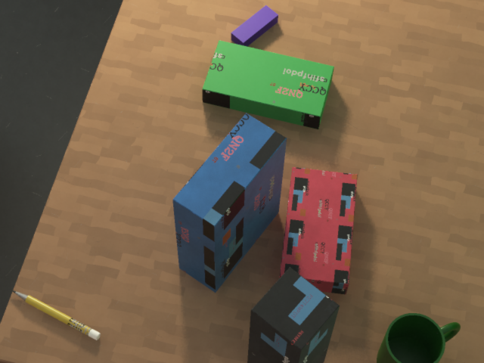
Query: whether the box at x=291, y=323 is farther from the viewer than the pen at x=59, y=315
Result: No
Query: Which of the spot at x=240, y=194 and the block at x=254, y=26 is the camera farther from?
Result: The block at x=254, y=26
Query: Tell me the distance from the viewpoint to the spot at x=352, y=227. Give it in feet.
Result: Approx. 5ft
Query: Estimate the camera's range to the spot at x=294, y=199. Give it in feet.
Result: Approx. 5ft
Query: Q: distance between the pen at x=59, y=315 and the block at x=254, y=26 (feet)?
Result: Approx. 2ft
